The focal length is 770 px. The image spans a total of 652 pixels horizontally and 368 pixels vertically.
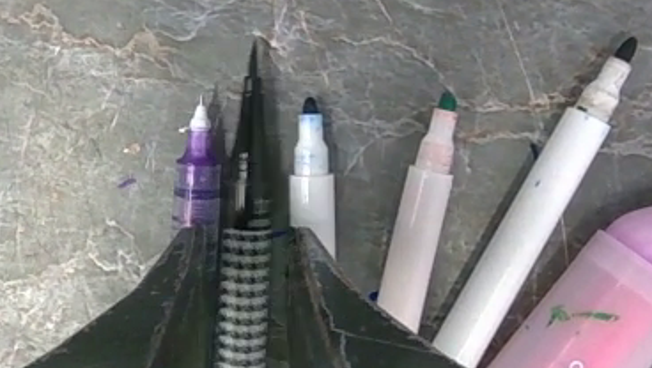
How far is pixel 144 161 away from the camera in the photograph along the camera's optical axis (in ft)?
0.53

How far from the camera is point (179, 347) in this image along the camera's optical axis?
11.1cm

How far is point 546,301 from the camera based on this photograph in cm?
15.7

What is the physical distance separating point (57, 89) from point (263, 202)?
0.05m

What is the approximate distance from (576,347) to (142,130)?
0.10 m

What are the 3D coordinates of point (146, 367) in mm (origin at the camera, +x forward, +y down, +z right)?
(82, 20, -20)

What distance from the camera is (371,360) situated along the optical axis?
84 millimetres

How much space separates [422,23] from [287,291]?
0.06 metres

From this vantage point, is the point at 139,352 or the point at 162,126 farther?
the point at 162,126

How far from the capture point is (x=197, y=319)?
0.436 ft

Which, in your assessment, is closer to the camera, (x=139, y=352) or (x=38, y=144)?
(x=139, y=352)

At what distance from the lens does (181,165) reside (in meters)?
0.15

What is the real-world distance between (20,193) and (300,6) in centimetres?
7.3

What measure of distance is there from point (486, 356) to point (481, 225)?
0.03 meters

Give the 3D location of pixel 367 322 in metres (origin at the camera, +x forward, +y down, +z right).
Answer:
(0.097, 0.017, 0.005)

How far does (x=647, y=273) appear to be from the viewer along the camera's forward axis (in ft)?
0.49

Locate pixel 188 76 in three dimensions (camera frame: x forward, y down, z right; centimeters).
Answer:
(15.9, -2.3, -2.9)

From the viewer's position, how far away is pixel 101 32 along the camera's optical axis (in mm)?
158

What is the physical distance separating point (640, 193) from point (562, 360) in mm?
38

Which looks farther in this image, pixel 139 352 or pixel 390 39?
pixel 390 39

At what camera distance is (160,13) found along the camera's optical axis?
0.517 feet
